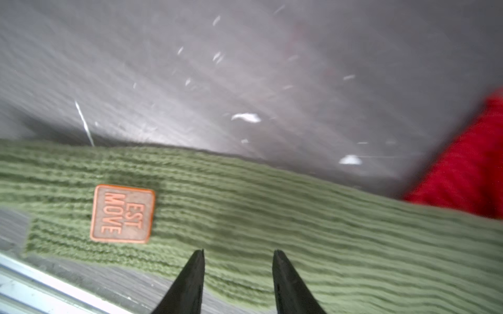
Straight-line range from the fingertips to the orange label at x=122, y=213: 7 centimeters.
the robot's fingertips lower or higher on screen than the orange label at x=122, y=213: Lower.
